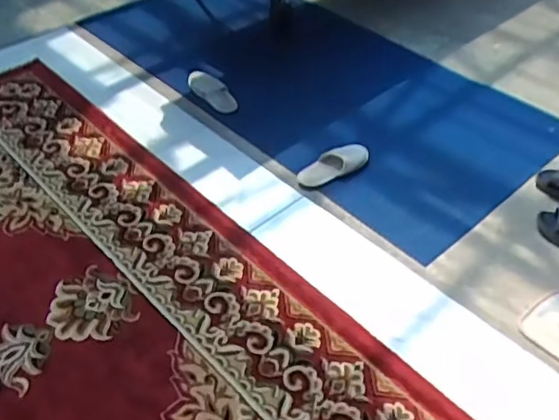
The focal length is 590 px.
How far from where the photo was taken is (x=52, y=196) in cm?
162.7

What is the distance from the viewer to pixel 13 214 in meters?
1.57

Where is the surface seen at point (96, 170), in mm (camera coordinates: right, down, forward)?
(-530, -114, 1705)

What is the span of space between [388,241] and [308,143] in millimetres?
398

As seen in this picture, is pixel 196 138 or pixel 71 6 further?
pixel 71 6

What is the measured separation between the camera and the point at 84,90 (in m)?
2.05

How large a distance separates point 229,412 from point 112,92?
45.89 inches

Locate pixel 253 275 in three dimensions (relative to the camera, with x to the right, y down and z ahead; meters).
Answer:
(-0.066, 0.167, 1.501)

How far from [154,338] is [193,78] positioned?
92.1 centimetres

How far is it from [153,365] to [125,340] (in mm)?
96

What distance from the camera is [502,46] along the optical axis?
228.9 cm

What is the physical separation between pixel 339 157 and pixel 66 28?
3.513ft

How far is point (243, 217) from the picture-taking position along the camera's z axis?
1.69 meters

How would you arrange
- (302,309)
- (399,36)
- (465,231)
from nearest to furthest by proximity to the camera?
(302,309)
(465,231)
(399,36)

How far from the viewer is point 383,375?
1.35 m

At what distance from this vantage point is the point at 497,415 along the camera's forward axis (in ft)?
4.48

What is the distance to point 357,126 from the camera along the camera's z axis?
6.192ft

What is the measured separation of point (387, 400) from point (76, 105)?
1.27m

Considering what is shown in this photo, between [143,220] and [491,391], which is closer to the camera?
[491,391]

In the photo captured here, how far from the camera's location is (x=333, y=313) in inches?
57.58

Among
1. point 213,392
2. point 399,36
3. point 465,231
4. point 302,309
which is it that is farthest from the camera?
point 399,36

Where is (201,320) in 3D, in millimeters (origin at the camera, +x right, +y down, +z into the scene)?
(-189, 265, 1422)
